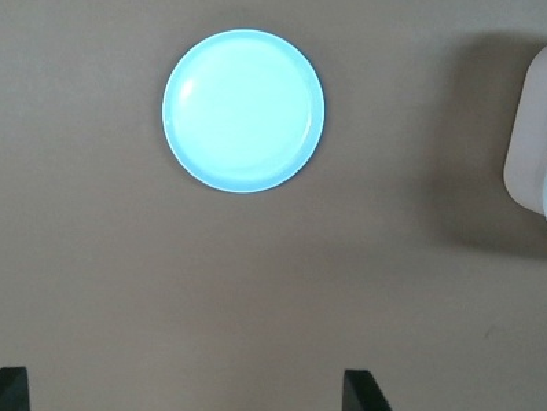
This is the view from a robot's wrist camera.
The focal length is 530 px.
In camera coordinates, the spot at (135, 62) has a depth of 61 cm.
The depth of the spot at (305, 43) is 62 cm.
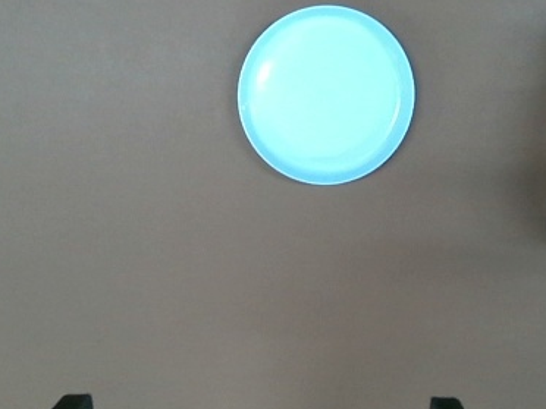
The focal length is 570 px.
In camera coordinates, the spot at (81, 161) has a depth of 65 cm.
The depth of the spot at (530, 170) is 62 cm.
